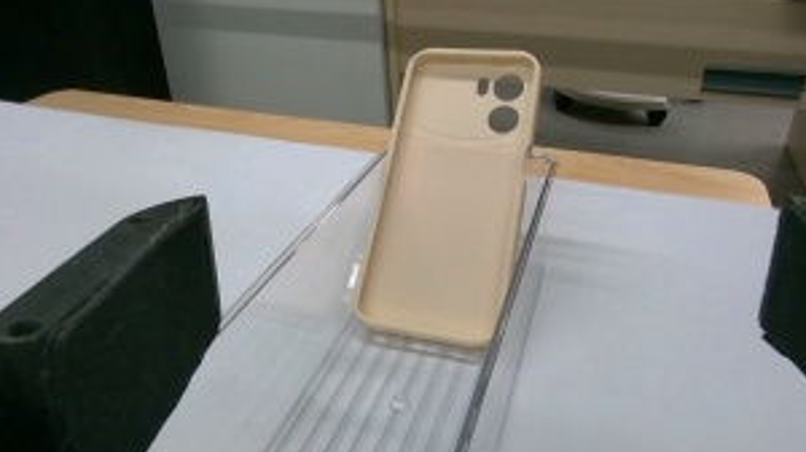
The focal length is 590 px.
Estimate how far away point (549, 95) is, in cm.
233.7
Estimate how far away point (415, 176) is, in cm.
32.9
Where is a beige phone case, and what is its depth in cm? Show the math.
Position in the image: (452, 216)
Edges: (423, 336), (484, 49)
Size in pixels = sqrt((484 - 423)**2 + (336 - 49)**2) = 293 px
Actual size ~ 16.8 cm
Distance = focal length * actual size / size in pixels = 590 * 16.8 / 293 = 33.8 cm
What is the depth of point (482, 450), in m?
0.238
